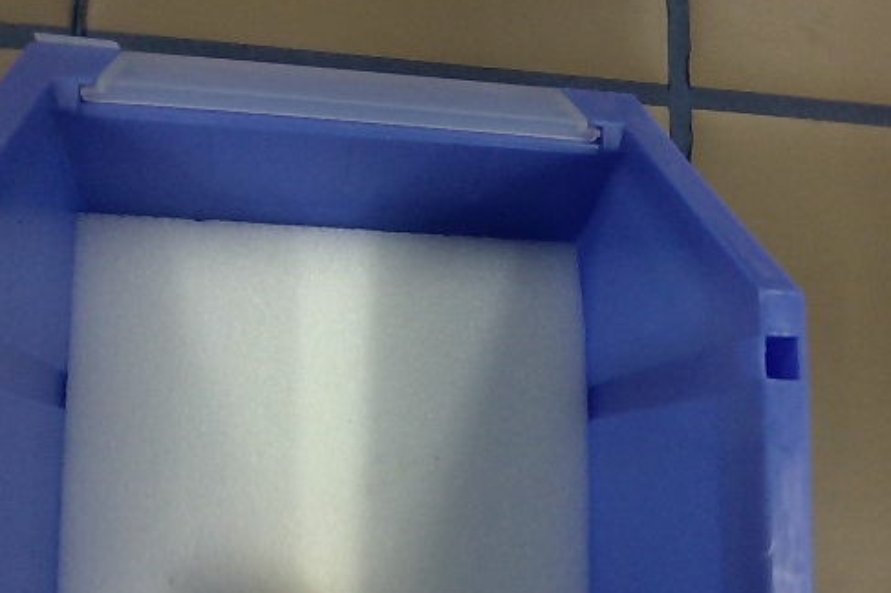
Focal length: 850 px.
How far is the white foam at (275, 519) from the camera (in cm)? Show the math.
Physical size ~ 17.2 cm
Opposite edges: (64, 510), (583, 534)
Apparent size = sqrt((583 - 64)**2 + (534 - 510)**2) = 520 px
Depth = focal length * physical size / apparent size = 850 * 17.2 / 520 = 28.1 cm
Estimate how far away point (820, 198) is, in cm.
35.9
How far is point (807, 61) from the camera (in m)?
0.367
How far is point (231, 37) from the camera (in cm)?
32.9
